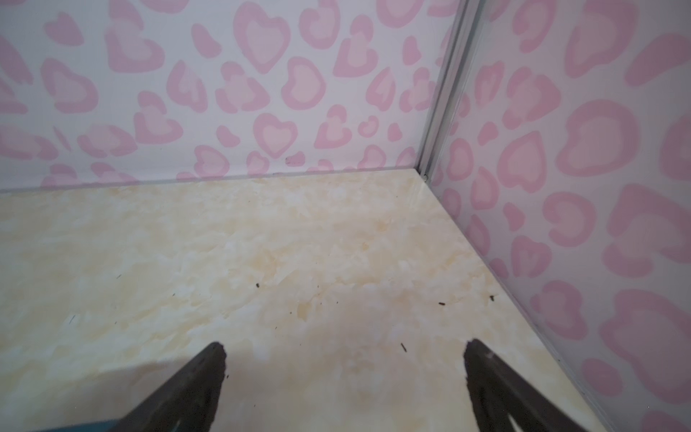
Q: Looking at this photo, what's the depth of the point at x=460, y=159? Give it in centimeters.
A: 42.9
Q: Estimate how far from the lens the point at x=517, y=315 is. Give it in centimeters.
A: 27.0
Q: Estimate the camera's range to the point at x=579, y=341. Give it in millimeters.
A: 272
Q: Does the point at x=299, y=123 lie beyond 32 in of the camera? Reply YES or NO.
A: NO
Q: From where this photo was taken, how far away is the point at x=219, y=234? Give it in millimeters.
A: 324
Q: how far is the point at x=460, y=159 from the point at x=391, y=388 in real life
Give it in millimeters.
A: 360
